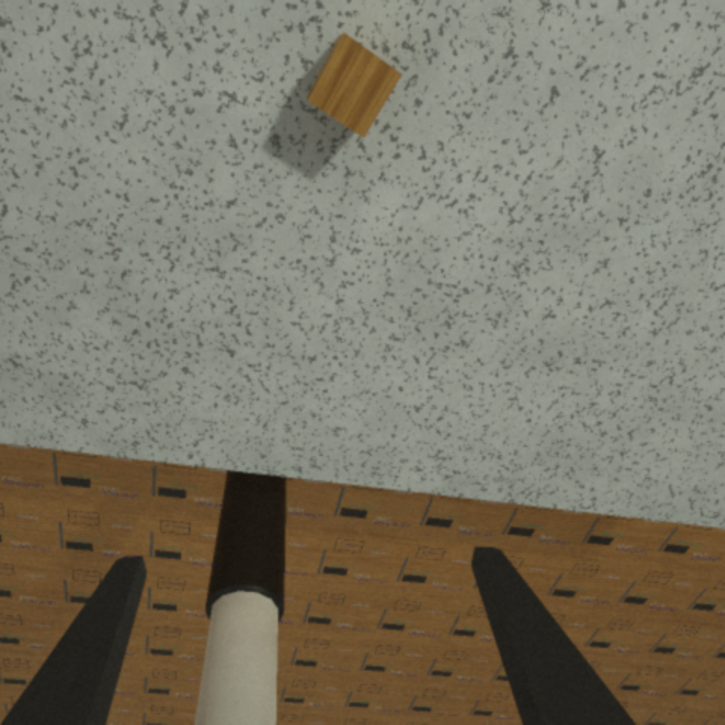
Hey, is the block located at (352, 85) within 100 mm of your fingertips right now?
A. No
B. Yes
A.

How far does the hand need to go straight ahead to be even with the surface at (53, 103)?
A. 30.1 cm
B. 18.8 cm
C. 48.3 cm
A.

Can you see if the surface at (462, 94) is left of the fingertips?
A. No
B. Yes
A.

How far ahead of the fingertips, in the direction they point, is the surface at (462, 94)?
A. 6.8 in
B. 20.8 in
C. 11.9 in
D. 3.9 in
C.

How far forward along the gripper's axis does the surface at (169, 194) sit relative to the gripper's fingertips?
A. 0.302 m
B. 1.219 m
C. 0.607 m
A.

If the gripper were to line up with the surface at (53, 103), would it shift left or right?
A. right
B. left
B.

